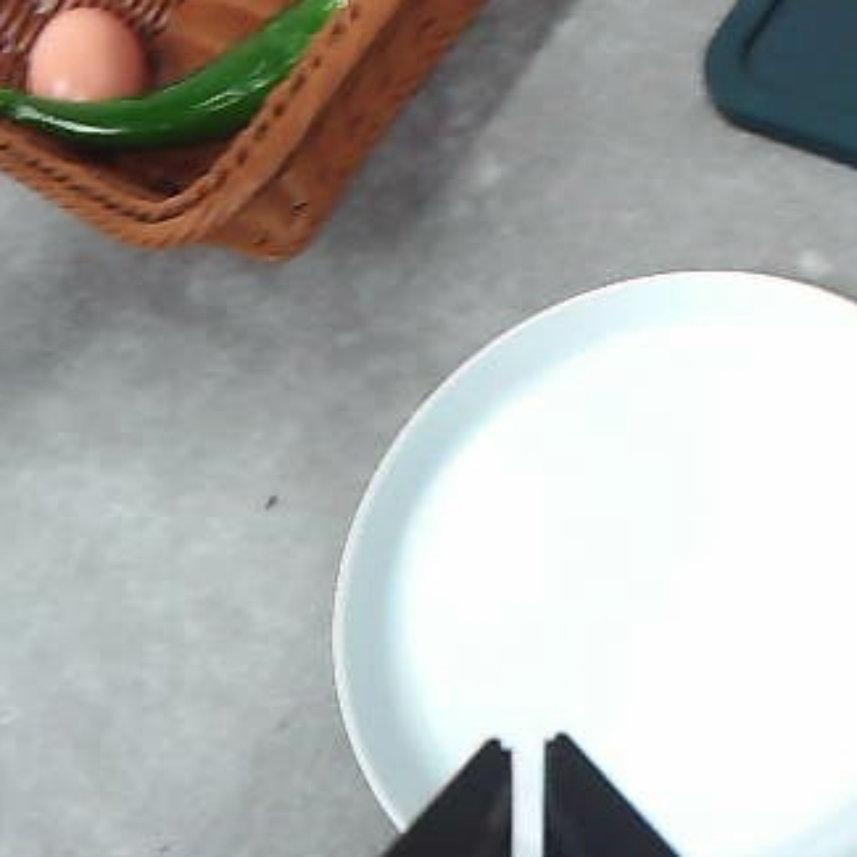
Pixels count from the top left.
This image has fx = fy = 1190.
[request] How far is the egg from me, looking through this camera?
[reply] ~0.453m
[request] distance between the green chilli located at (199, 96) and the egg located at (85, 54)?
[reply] ~0.058m
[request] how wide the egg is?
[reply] ~0.042m
